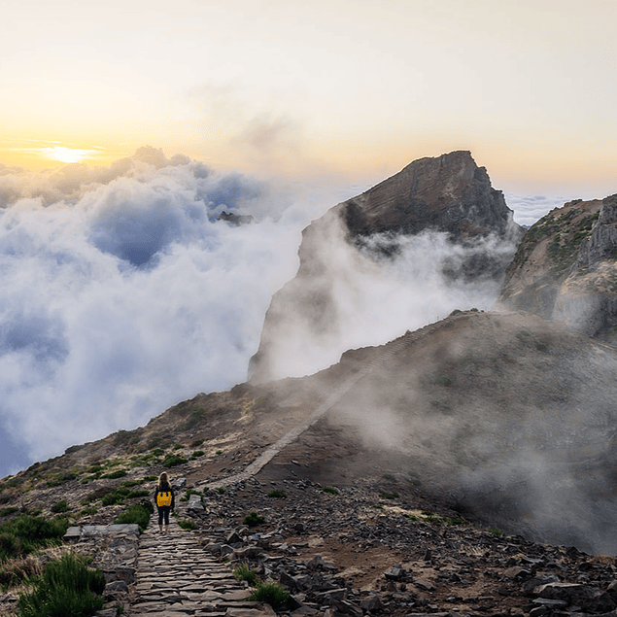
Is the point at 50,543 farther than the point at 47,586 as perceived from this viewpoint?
Yes

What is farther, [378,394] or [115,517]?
[378,394]

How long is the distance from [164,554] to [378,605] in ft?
20.4

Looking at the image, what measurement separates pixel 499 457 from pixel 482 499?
5626mm

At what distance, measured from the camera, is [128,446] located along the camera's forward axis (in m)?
42.8

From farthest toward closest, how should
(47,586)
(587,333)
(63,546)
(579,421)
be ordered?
(587,333)
(579,421)
(63,546)
(47,586)

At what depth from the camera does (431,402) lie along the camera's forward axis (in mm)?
39375

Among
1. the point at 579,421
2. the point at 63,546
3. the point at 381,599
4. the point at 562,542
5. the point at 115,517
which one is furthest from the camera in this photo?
the point at 579,421

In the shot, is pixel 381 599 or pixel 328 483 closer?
pixel 381 599

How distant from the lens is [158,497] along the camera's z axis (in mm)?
15281

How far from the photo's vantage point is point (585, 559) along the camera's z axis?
1277 cm

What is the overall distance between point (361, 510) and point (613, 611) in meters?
15.2

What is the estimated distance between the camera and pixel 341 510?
21.4 m

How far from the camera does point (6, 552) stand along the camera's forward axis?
13.1m

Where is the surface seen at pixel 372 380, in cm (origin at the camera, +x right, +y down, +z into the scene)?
(634, 710, 4291)

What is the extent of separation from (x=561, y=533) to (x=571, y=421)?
12.3 m

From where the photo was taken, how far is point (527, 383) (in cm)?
4091

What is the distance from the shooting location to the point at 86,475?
1323 inches

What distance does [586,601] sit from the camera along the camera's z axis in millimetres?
7652

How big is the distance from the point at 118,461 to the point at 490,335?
126ft

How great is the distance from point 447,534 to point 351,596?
9.98 metres

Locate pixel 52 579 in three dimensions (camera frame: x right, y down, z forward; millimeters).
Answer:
(-4149, 4401, 7051)

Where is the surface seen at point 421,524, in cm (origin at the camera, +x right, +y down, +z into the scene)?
(494, 946, 1905)
